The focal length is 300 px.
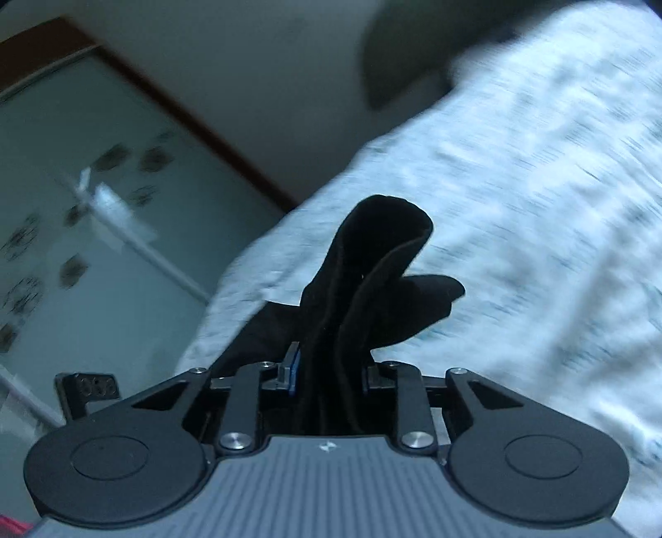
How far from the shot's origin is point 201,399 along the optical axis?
0.076 m

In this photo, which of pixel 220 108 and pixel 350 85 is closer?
pixel 350 85

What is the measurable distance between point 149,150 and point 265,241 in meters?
0.958

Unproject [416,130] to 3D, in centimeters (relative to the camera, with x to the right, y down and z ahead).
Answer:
(17.4, -28.2, 52.6)

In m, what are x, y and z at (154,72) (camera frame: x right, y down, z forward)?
(-0.973, -1.175, 1.267)

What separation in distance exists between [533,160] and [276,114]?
4.631ft

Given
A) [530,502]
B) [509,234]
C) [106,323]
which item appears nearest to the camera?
[530,502]

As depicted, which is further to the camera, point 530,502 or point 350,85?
point 350,85

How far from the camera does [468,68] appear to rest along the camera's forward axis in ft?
2.223

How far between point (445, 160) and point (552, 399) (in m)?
0.330

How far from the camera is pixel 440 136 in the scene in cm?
42.6

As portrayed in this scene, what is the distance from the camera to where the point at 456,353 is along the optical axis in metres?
0.190

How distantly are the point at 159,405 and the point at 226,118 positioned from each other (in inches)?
67.08

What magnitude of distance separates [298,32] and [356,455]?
1.466 m

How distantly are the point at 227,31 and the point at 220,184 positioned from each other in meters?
0.813

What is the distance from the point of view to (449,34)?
0.835 metres

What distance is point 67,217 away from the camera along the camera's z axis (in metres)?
0.875

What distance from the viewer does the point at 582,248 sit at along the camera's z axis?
14.3 cm

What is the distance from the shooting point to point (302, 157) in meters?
1.522

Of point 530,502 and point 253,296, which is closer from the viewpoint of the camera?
point 530,502

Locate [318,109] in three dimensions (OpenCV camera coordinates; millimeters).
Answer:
(-31, -788, 1290)

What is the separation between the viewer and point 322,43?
1039 mm

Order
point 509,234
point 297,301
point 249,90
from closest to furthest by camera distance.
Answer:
point 509,234, point 297,301, point 249,90
